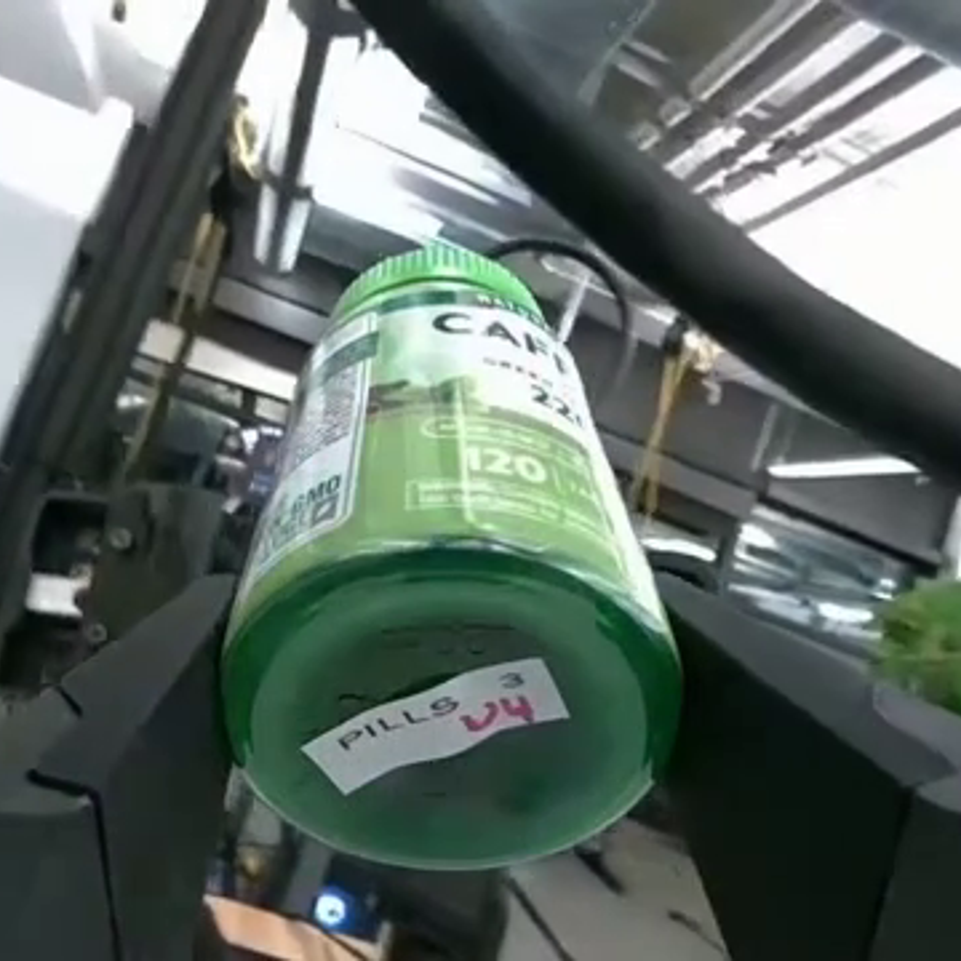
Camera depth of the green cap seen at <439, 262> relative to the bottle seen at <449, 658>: farther.
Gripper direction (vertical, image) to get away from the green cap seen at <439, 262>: down.
